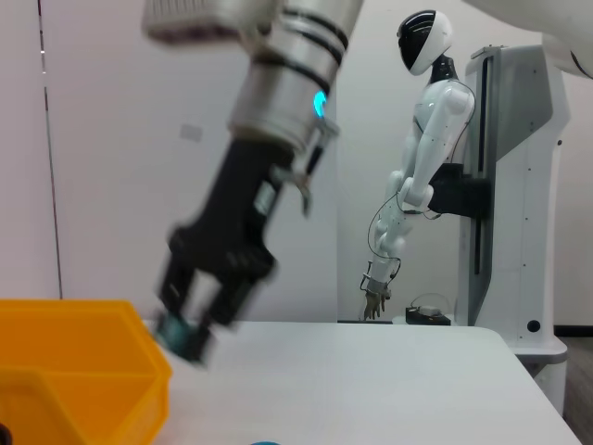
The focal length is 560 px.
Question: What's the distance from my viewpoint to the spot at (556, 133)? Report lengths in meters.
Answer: 1.857

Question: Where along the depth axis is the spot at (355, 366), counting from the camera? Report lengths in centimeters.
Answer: 62.1

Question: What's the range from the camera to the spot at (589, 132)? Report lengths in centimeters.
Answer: 258.9

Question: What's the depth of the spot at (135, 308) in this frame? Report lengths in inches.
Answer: 32.0

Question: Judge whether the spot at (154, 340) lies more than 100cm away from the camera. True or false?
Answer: False

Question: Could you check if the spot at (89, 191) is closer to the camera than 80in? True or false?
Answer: True

